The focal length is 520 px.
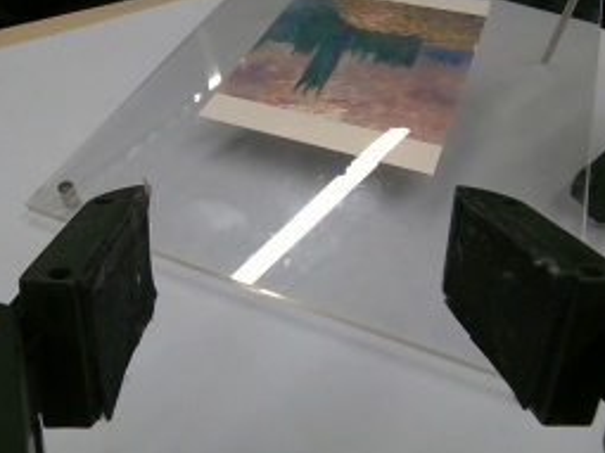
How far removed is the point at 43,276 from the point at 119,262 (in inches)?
0.59

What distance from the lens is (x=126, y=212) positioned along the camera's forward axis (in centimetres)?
9.3

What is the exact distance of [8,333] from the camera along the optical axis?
0.216 ft

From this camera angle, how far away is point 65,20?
505mm

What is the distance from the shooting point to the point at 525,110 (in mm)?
346

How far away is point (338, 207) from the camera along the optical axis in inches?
10.79

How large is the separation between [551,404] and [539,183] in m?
0.24

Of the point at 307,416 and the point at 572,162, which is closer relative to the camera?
the point at 307,416

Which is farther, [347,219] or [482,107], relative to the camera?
[482,107]

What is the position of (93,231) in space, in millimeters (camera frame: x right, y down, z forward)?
(-36, 1, 85)

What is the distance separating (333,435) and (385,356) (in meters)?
0.04

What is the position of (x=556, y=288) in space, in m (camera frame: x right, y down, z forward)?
(0.037, 0.009, 0.077)

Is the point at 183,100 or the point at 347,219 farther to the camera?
the point at 183,100

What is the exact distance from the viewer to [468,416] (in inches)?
7.45

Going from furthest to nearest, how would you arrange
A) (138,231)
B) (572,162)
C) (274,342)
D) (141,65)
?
(141,65), (572,162), (274,342), (138,231)

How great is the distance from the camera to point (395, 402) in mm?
191

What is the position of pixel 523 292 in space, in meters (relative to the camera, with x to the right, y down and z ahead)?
(0.035, 0.011, 0.085)

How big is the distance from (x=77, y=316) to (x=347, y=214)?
20.8 centimetres

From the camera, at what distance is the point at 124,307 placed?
3.43 inches

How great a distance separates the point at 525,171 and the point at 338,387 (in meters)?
0.18

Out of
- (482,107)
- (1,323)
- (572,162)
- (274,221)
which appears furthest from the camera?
(482,107)

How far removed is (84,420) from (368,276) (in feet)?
0.57

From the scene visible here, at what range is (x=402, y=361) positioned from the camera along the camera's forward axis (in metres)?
0.20
